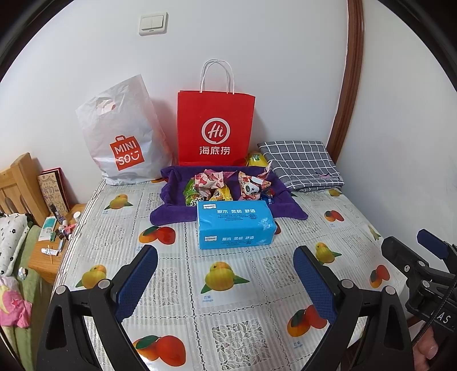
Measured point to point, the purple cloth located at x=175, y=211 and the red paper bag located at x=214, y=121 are 28.2 cm apart.
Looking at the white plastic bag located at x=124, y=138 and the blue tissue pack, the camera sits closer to the blue tissue pack.
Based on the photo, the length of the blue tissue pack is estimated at 15.1 cm.
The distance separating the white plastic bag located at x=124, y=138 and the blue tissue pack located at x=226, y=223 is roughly 35.8 cm.
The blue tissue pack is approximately 9.8 cm in width.
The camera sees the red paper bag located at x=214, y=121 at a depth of 47.6 cm.
